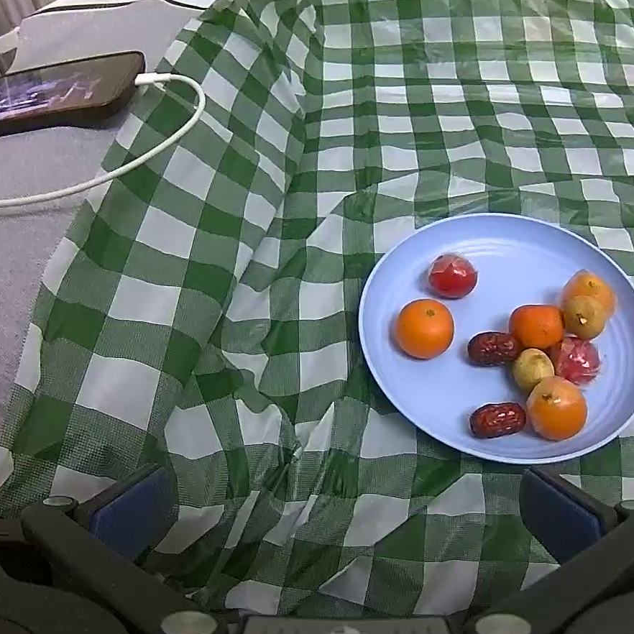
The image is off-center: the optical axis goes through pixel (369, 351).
- In inches, what is the displacement from the camera's optical center to the phone? Use the axes x right, y down, z forward.
= [-6.6, -6.2, 11.1]
